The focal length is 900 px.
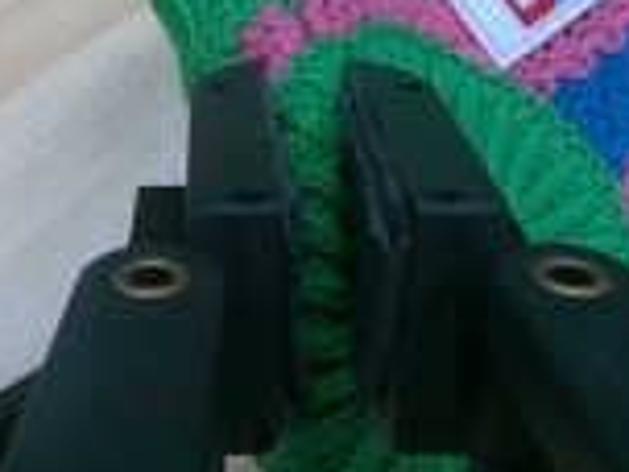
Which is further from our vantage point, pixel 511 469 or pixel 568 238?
pixel 568 238

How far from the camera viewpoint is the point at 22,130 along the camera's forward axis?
16.2 cm

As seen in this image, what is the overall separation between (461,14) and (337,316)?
42mm

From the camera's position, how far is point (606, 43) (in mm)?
117

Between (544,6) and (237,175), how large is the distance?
54 millimetres

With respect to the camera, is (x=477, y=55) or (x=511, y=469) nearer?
(x=511, y=469)

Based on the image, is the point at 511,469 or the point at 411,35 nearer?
the point at 511,469

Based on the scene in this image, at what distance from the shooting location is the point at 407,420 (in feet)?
0.276

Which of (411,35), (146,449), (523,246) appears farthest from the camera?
(411,35)

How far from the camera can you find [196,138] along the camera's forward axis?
0.292ft

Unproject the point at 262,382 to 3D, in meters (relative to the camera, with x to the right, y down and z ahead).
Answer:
(-0.005, 0.013, 0.084)

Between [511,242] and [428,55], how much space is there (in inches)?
1.44

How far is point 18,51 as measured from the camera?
168mm

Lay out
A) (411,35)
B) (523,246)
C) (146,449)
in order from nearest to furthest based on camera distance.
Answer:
(146,449) → (523,246) → (411,35)

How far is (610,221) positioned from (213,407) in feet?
0.227

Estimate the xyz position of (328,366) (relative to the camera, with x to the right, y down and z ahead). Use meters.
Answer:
(0.001, 0.013, 0.096)

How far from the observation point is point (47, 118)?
16.3 centimetres

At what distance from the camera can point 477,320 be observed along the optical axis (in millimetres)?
78

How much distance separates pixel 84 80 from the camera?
0.167 meters

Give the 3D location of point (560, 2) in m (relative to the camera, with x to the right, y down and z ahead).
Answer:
(0.031, -0.030, 0.115)

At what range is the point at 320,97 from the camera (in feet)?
0.338

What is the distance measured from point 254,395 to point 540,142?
0.050 metres

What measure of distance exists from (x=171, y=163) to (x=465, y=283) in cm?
9.1
